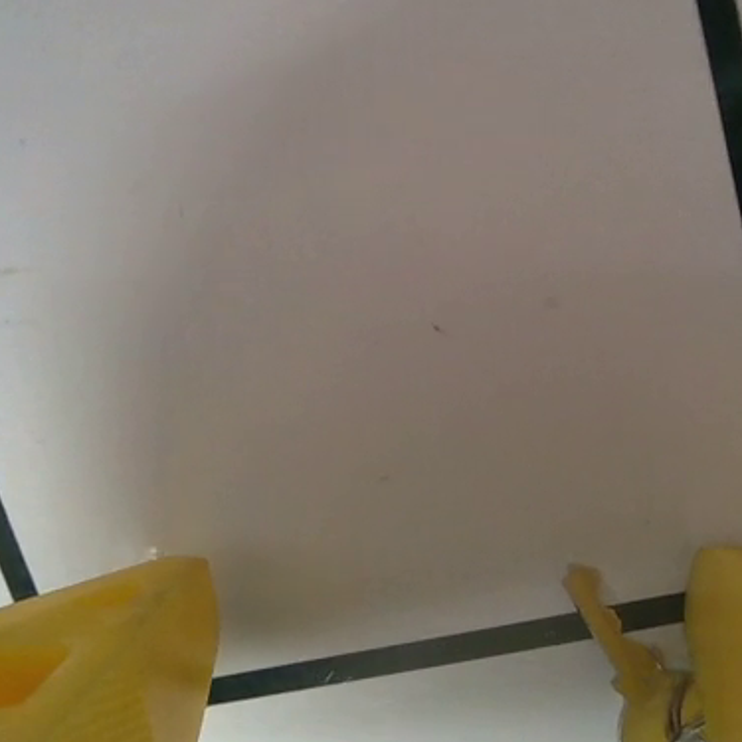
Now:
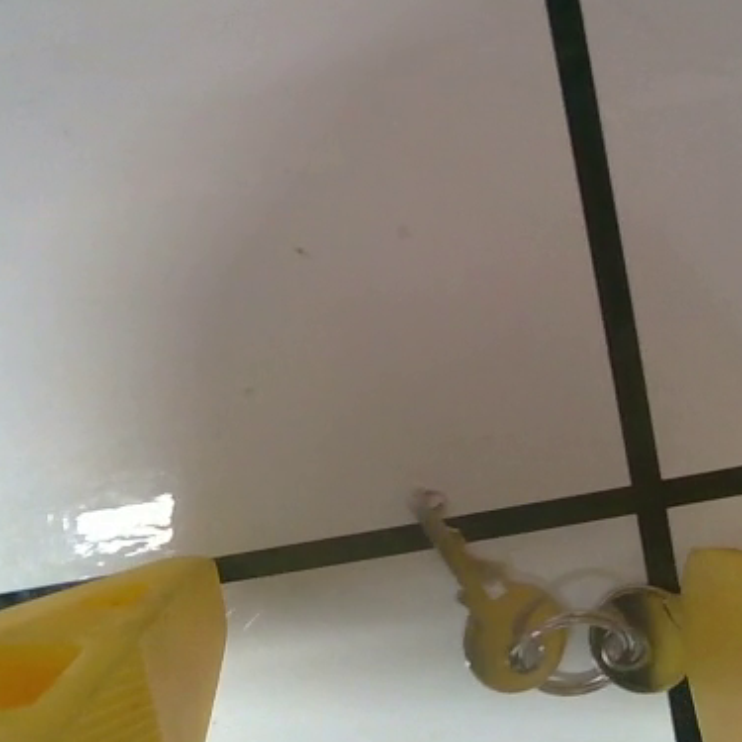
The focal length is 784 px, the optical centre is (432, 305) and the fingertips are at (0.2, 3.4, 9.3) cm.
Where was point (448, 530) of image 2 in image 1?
[603, 609]
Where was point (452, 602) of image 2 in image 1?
[608, 692]
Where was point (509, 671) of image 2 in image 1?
out of view
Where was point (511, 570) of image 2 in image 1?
[674, 658]
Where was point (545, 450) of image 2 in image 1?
[712, 528]
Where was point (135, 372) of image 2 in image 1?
[257, 459]
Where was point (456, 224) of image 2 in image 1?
[608, 291]
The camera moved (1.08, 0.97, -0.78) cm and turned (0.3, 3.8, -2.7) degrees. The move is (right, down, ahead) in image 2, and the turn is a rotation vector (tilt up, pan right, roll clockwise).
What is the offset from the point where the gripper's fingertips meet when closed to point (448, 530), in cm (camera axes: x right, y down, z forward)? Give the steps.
Same point in image 1: (603, 609)
Lens distortion: small
Without the rotation = (603, 609) rotated by (-0.3, -3.8, 2.7) degrees = (535, 617)
Disparity in x = 535 - 448 = 87 px
Pixels from centre = 535 - 432 = 103 px
Depth = (focal length * move right - pixels from centre * move ahead) / disparity = (784 * 1.08 - 103 * (-0.78)) / 87 = (846.72 - (-80.34)) / 87 = 927.06 / 87 = 10.7 cm
Right of the camera = (x - centre x) * depth / focal length = (448 - 432) * 10.7 / 784 = 0.2 cm
Down from the camera = (y - centre y) * depth / focal length = (530 - 305) * 10.7 / 784 = 3.1 cm
From the fingertips = (right, down, depth) - fingertips = (0.2, 3.1, 10.7) - (0.2, 3.4, 9.3) = (0.0, -0.3, 1.4) cm
Between the fingers? maybe
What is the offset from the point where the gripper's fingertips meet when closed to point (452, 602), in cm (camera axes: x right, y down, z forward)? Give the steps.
Same point in image 1: (608, 692)
Lens distortion: small
Without the rotation = (608, 692) rotated by (-0.3, -3.8, 2.7) degrees = (536, 699)
Disparity in y = 699 - 602 = 97 px
Pixels from centre = 699 - 305 = 394 px
Depth = (focal length * move down - pixels from centre * move ahead) / disparity = (784 * 0.97 - 394 * (-0.78)) / 97 = (760.48 - (-307.32)) / 97 = 1067.8 / 97 = 11.0 cm
Right of the camera = (x - centre x) * depth / focal length = (452 - 432) * 11.0 / 784 = 0.3 cm
Down from the camera = (y - centre y) * depth / focal length = (602 - 305) * 11.0 / 784 = 4.2 cm
From the fingertips = (right, down, depth) - fingertips = (0.3, 4.2, 11.0) - (0.2, 3.4, 9.3) = (0.1, 0.8, 1.7) cm
Between the fingers? maybe
